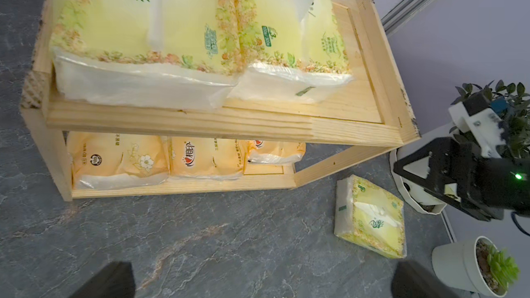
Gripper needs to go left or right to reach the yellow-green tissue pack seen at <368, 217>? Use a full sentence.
To line up with the yellow-green tissue pack seen at <368, 217>, the gripper must shift right.

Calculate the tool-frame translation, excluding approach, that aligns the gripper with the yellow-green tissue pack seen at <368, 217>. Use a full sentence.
To line the gripper up with the yellow-green tissue pack seen at <368, 217> in its own frame, it should move 18.0 cm to the right and 25.0 cm down.

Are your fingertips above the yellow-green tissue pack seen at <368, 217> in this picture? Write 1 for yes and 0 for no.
0.

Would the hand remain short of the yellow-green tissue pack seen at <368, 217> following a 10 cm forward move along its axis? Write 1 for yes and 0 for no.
1

